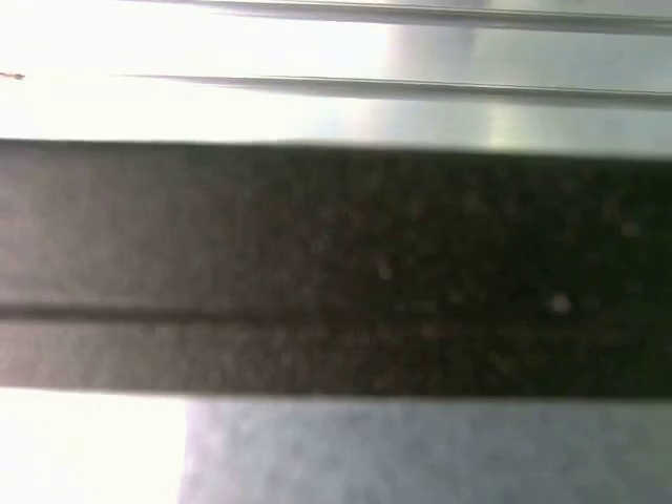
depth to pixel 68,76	20.5 cm.
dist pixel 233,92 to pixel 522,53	14.5 cm.
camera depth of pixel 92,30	20.6 cm.
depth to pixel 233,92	20.4 cm.
